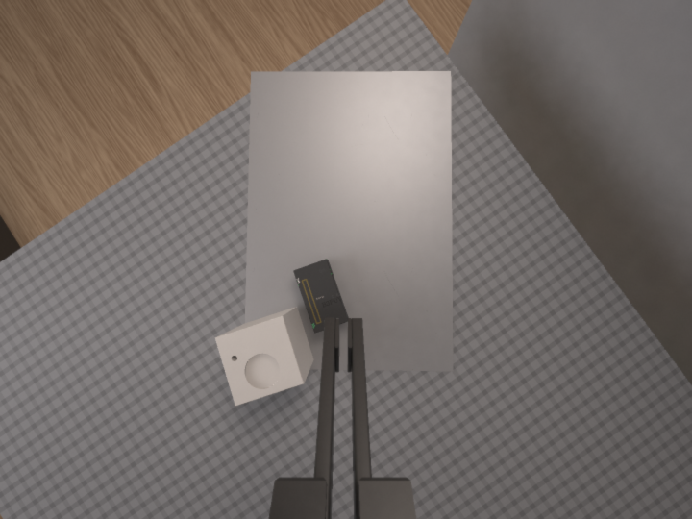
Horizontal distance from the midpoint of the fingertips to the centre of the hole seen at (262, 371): 108 millimetres
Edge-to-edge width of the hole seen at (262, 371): 35 millimetres
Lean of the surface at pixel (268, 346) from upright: 90°
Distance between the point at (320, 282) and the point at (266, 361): 104 millimetres
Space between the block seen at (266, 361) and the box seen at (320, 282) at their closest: 15 millimetres
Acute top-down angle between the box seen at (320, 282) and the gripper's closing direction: 70°
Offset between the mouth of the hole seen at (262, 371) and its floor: 3 millimetres
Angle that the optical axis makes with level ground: 87°
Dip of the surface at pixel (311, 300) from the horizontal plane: 0°
